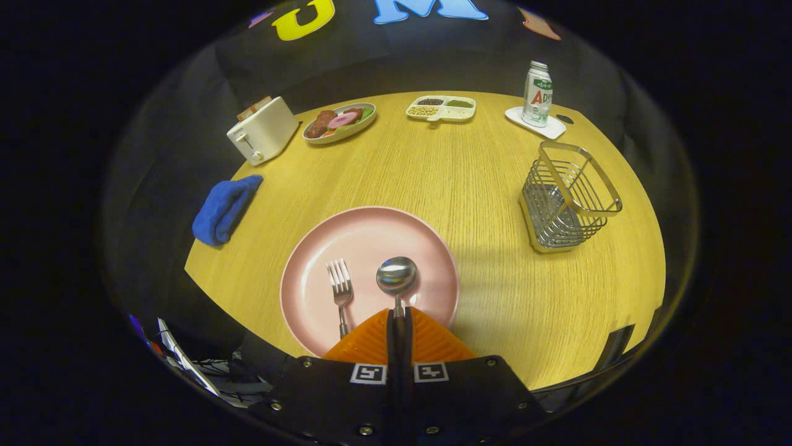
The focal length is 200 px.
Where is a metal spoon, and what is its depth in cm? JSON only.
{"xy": [396, 275], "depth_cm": 16.9}
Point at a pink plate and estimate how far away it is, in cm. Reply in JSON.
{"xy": [371, 235], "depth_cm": 22.3}
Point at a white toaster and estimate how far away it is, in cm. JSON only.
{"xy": [263, 130], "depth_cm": 34.0}
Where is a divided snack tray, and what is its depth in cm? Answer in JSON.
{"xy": [442, 108], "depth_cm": 37.5}
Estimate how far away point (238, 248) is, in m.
0.271
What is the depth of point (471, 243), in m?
0.202
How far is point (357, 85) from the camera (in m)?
0.531
